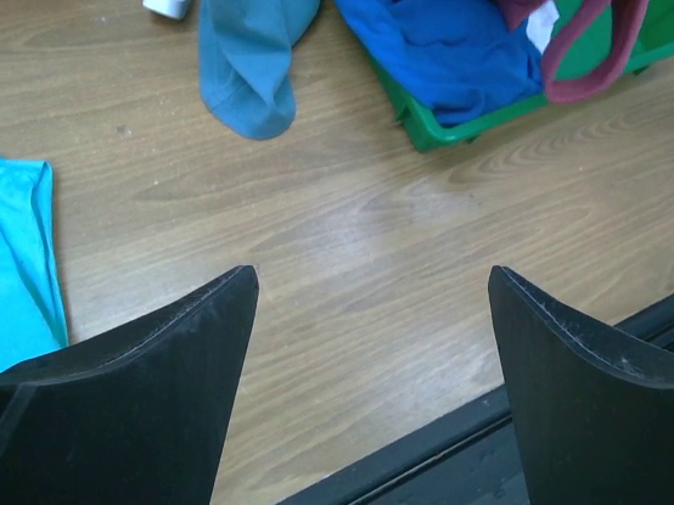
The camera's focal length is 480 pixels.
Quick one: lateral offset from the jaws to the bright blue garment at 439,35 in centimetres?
5.0 centimetres right
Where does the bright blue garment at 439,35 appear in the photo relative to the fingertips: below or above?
above
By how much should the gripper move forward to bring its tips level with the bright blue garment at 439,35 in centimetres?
approx. 33.0 centimetres
